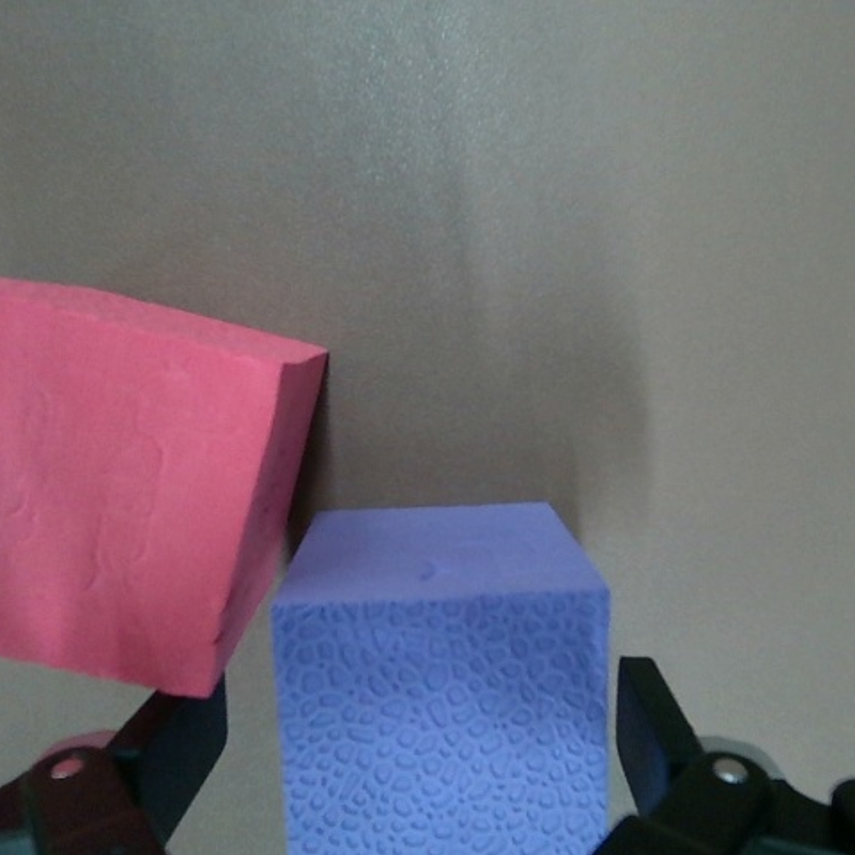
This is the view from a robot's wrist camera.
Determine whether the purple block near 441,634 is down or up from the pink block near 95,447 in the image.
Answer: down
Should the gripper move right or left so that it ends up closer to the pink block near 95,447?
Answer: left
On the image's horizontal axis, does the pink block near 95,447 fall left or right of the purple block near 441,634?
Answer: left
